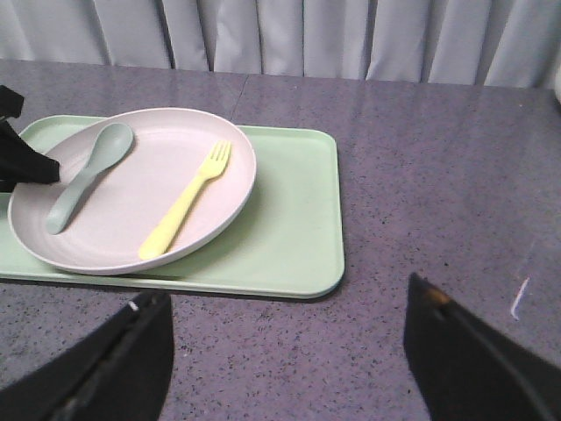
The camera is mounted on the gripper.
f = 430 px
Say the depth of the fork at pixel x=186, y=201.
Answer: Approx. 16.9 in
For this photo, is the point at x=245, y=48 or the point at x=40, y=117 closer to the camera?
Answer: The point at x=40, y=117
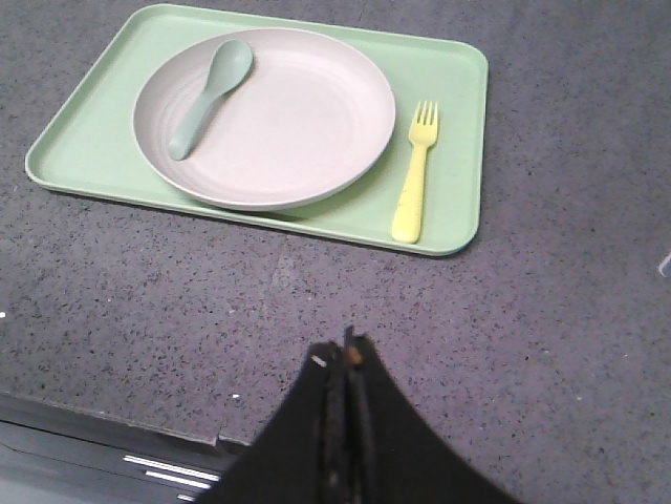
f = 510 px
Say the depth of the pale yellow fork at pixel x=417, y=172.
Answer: Approx. 16.9 in
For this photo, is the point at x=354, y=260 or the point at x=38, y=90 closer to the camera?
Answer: The point at x=354, y=260
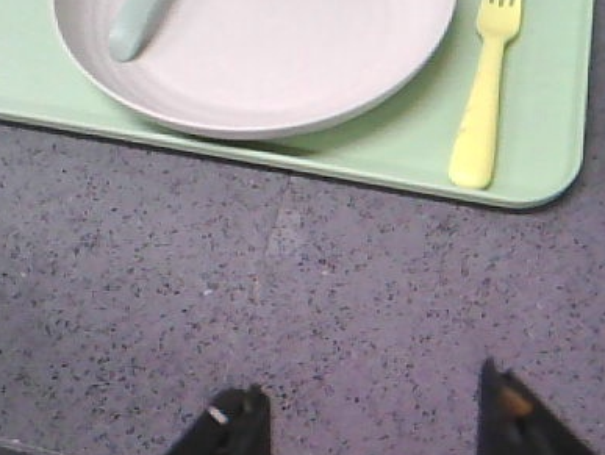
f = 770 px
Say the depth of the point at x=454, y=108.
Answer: Approx. 16.3 in
